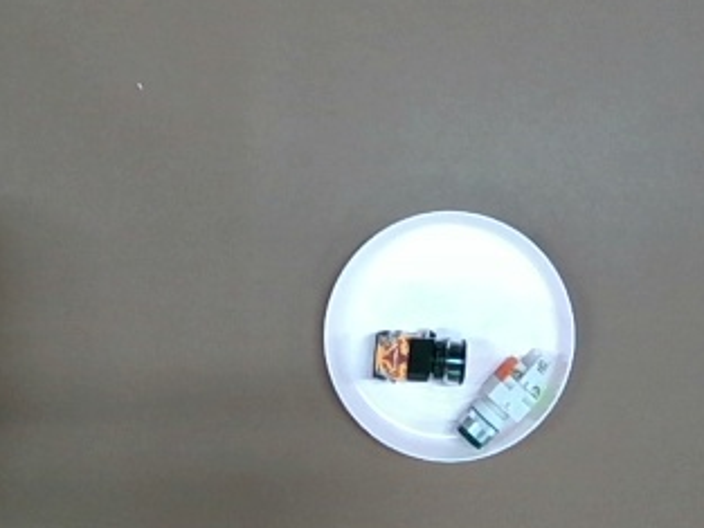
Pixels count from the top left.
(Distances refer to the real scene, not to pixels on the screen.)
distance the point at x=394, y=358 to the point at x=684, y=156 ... 26.9 cm.
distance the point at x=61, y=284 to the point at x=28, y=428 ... 11.1 cm.
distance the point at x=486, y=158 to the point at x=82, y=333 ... 33.1 cm.
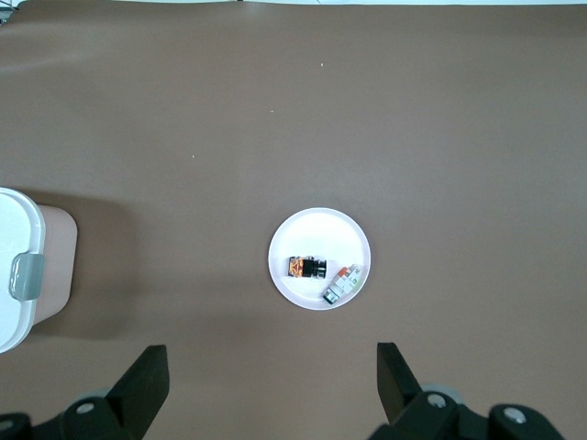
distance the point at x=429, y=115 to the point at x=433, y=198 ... 15.5 cm.
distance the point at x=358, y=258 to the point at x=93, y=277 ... 48.8 cm.
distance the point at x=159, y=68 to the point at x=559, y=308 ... 87.5 cm.
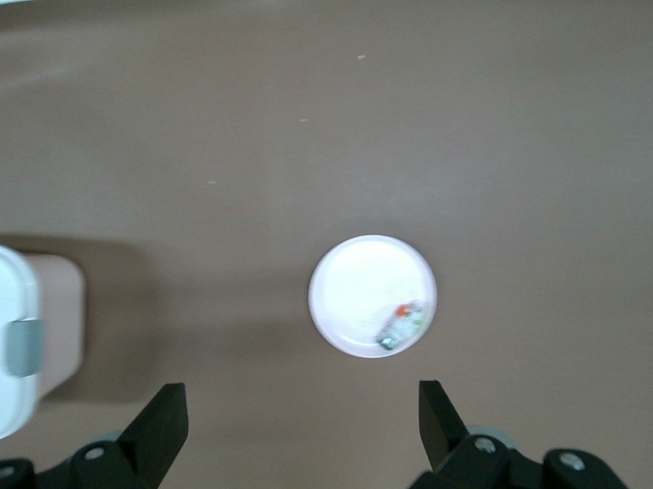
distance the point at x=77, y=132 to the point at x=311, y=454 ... 61.8 cm.
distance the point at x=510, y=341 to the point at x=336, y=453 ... 32.4 cm.
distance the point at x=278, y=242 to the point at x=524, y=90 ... 43.8 cm.
